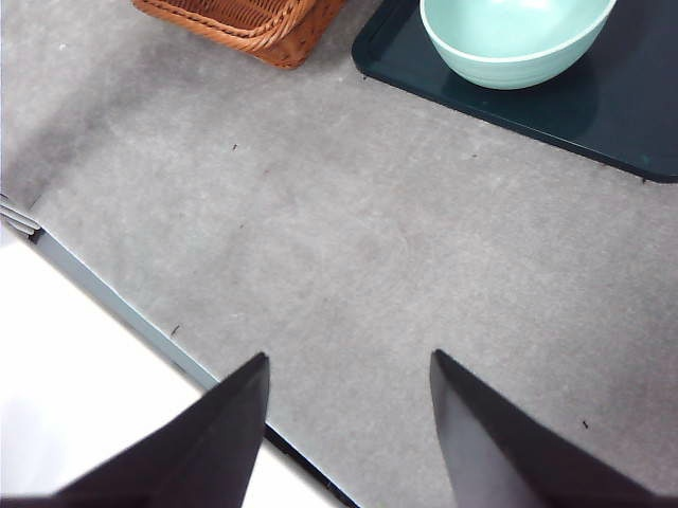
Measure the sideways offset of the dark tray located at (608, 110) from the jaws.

17 cm right

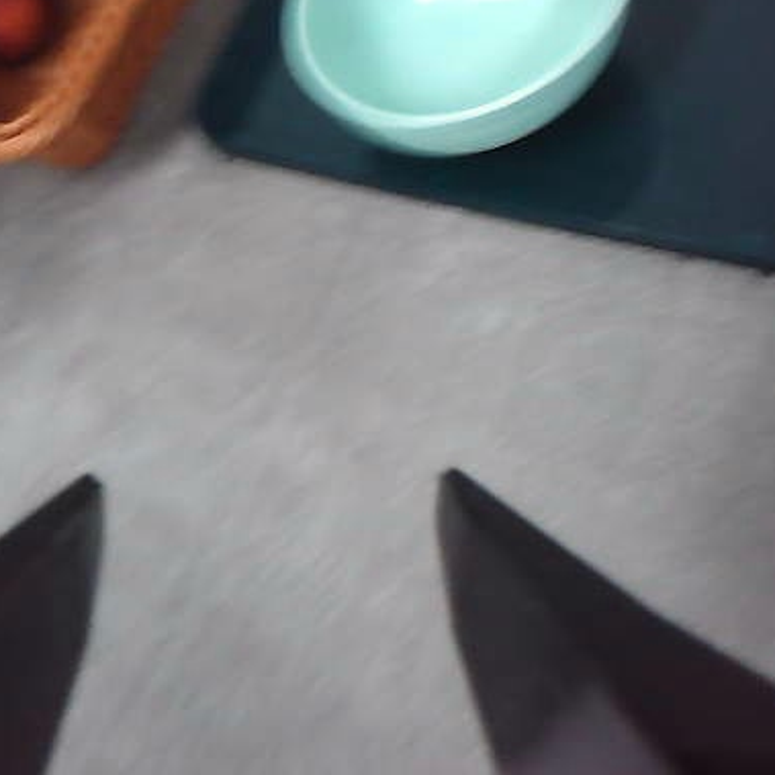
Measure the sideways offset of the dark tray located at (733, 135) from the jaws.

16 cm right

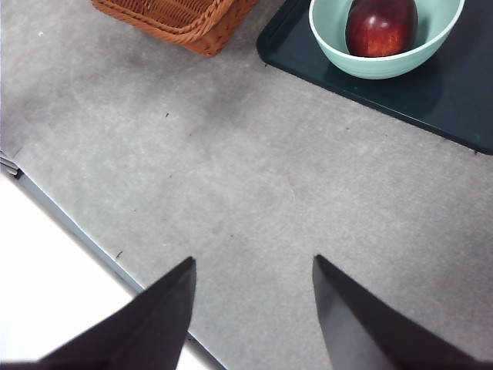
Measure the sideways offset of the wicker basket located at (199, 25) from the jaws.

5 cm left

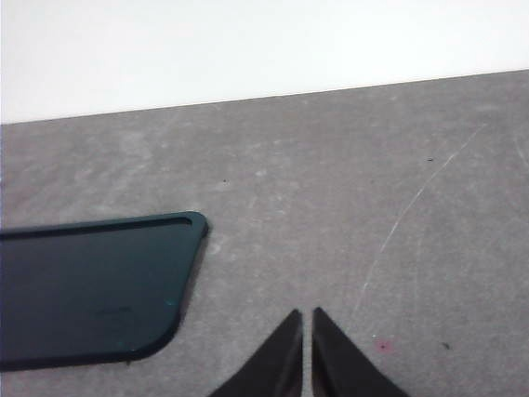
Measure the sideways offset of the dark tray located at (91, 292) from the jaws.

16 cm left

